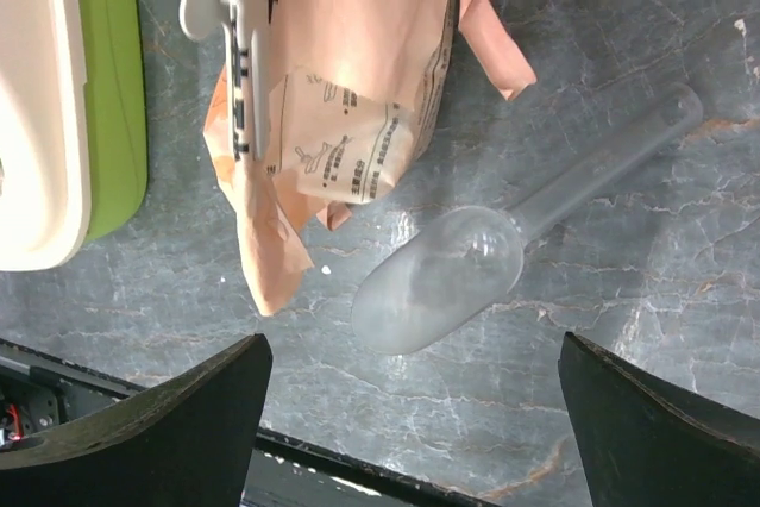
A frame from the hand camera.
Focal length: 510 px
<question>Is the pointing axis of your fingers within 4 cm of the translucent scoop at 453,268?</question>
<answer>Nope.</answer>
